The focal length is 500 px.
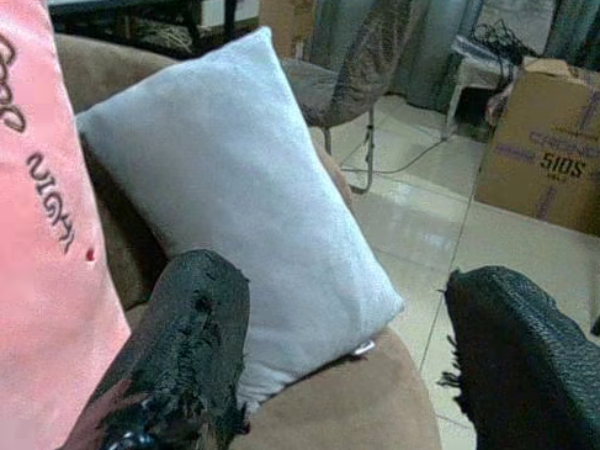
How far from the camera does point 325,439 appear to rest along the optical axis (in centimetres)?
54.3

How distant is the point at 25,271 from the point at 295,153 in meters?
0.36

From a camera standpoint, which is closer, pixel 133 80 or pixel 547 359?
pixel 547 359

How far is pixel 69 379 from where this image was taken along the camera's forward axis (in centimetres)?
31.4

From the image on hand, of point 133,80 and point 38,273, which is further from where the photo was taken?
point 133,80

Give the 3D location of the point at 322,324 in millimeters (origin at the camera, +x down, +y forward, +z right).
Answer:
(114, 570, 25)

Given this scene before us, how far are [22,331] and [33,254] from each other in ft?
0.14

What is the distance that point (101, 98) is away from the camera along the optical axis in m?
0.65

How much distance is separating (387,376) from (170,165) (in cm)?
38.0

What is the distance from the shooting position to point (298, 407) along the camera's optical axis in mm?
574

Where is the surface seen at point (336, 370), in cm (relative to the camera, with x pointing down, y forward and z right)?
(18.5, 63.5, 4.7)

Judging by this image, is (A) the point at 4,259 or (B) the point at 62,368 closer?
(A) the point at 4,259

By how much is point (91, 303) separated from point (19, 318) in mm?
60

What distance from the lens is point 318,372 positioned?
0.62 metres

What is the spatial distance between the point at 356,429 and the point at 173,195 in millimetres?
333

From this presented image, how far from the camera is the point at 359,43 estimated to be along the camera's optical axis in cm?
132.8

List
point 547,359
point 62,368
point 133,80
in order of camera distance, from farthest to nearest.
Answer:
point 133,80 > point 62,368 > point 547,359

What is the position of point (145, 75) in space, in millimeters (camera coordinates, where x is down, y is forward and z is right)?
(-201, 689, -208)

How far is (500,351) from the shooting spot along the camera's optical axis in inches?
3.12

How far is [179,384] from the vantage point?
6.3cm

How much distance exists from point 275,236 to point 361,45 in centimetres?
92.7

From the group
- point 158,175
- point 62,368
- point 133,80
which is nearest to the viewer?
point 62,368

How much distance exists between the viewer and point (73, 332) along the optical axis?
0.31 meters
